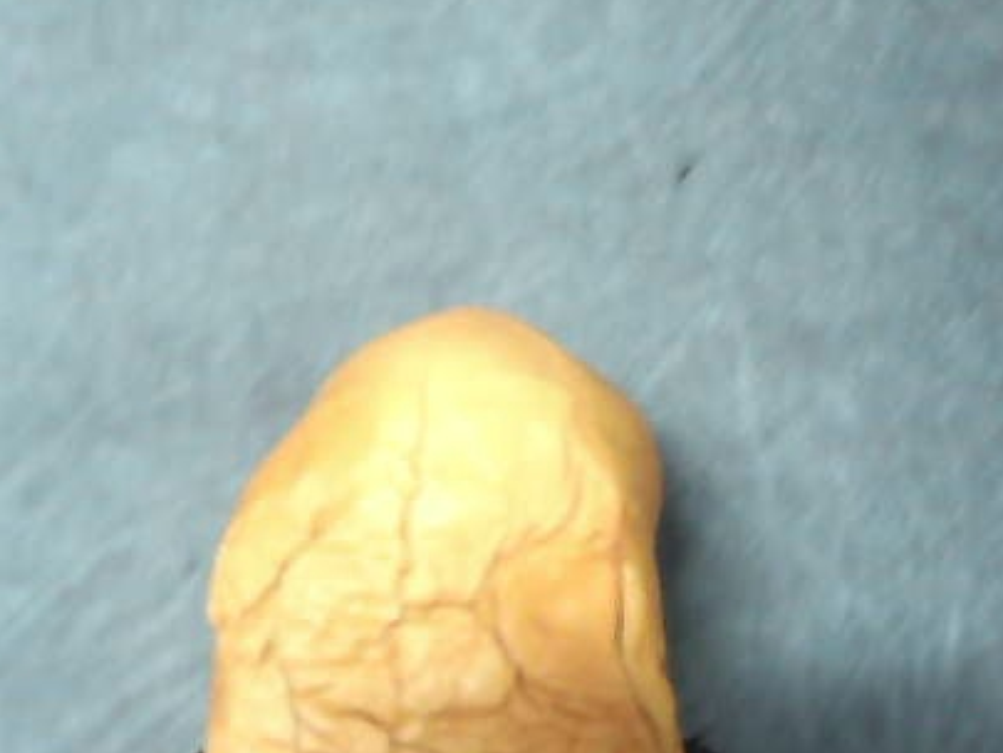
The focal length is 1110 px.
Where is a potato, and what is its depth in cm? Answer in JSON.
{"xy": [442, 746], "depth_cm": 9.8}
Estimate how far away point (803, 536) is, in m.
0.15
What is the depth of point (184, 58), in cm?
15.6
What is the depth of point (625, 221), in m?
0.16
